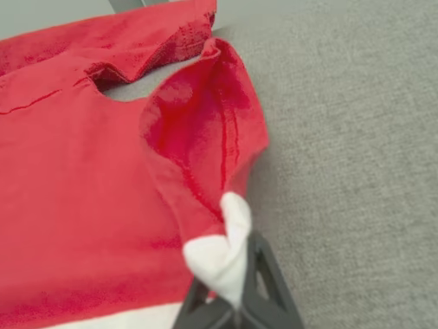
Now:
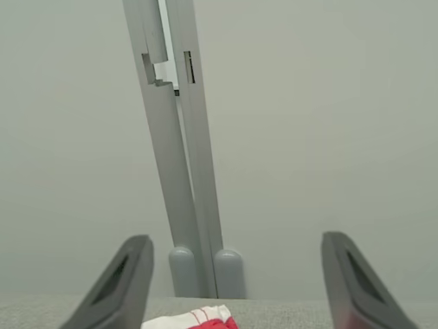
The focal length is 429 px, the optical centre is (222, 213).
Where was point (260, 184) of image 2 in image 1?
out of view
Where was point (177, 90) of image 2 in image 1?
out of view
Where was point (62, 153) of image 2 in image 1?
out of view
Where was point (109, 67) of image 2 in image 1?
out of view
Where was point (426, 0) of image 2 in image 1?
out of view
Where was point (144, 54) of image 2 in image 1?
out of view
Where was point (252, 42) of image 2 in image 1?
out of view
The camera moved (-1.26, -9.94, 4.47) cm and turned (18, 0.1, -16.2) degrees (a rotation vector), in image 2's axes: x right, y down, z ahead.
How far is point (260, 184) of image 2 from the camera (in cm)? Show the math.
In image 1: out of view, so can't triangulate
Depth by eye ≈ 53.1 cm
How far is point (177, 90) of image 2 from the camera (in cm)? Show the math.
In image 1: out of view, so can't triangulate
Depth by eye ≈ 50.4 cm
